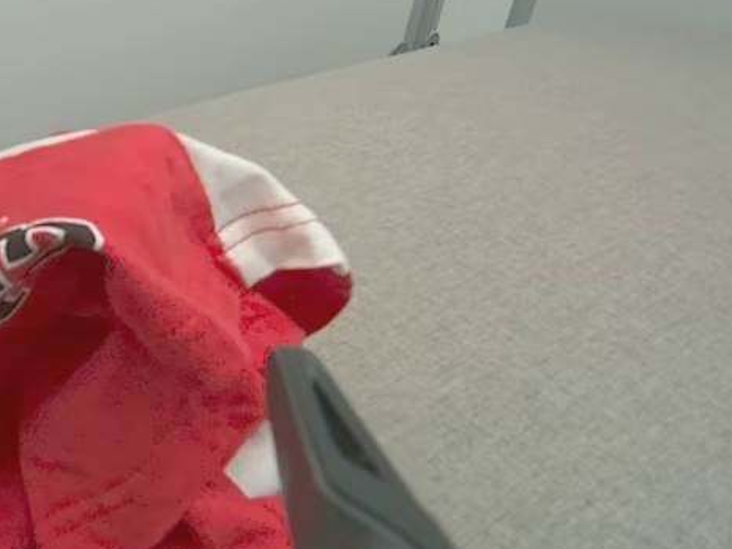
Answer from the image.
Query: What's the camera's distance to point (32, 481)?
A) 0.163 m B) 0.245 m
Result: A)
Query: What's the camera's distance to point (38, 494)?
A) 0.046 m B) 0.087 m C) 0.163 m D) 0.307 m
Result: C)
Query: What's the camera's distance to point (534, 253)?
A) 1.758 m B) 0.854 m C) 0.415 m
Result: C)
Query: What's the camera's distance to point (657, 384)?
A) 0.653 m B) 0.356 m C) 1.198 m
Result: B)
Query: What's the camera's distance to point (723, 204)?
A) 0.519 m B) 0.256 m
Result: A)
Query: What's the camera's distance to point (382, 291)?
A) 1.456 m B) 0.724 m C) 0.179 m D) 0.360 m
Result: D)
